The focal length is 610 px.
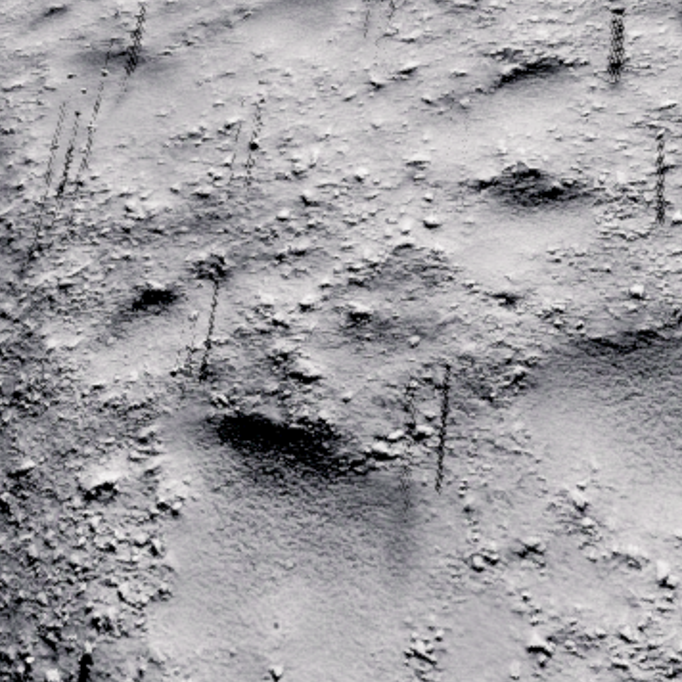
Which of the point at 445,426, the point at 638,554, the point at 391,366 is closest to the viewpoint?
the point at 638,554

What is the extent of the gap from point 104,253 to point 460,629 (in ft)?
10.3

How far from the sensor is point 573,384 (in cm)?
281

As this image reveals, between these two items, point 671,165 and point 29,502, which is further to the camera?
point 29,502

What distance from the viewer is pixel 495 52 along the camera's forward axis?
410 centimetres

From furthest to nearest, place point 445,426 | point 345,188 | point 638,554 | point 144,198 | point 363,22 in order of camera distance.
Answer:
point 363,22 → point 144,198 → point 345,188 → point 445,426 → point 638,554

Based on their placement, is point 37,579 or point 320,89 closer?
point 37,579

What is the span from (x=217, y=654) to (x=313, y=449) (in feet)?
3.03

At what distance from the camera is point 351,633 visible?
2643 mm

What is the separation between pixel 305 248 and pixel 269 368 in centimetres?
81

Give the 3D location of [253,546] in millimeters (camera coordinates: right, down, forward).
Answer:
(-374, 920, 2917)

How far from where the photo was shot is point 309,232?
3.76m

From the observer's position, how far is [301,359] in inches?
131

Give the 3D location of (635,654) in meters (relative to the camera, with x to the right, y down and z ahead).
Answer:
(1.13, 1.19, 2.31)

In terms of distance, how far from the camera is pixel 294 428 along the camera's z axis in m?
3.14

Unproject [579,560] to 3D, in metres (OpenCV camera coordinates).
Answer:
(0.99, 0.90, 2.50)

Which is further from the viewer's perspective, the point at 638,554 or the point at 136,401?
the point at 136,401

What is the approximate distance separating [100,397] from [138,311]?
1.83 ft

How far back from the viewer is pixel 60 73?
5542mm

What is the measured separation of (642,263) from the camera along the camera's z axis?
2.99 meters

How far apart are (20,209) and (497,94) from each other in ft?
11.5

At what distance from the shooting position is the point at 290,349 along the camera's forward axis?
3383mm

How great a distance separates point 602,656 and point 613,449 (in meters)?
0.81
